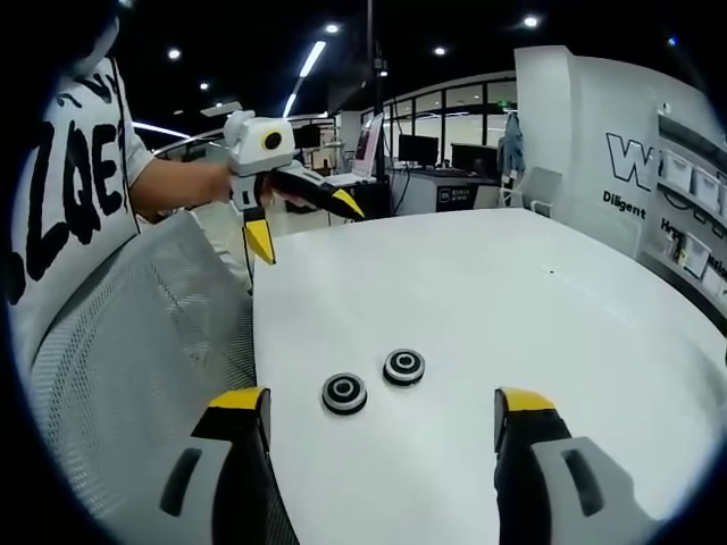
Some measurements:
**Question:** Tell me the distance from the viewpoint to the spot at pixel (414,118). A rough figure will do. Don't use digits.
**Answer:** Three hundred eighty-four centimetres

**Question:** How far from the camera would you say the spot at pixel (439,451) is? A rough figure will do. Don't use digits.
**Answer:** Sixteen centimetres

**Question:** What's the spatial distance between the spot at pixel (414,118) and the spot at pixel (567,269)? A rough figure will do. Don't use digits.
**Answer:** Four hundred fifty-six centimetres

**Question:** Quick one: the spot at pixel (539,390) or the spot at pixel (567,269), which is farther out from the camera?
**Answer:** The spot at pixel (567,269)

